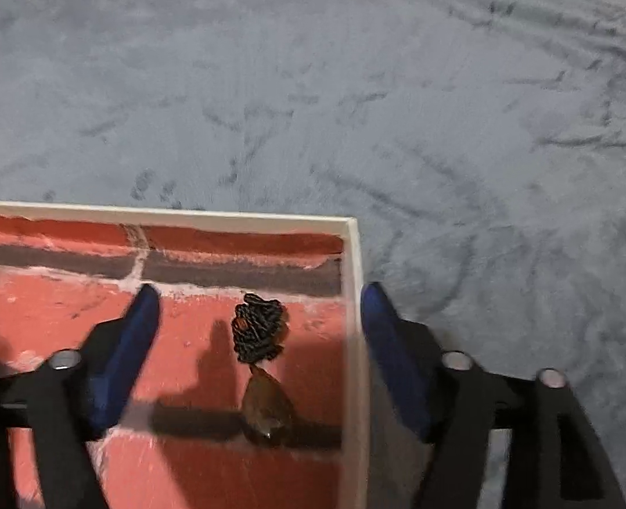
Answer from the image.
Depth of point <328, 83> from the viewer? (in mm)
286 mm
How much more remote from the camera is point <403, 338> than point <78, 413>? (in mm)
33 mm
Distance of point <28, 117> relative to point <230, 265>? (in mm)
280 mm
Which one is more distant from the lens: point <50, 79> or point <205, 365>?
point <50, 79>
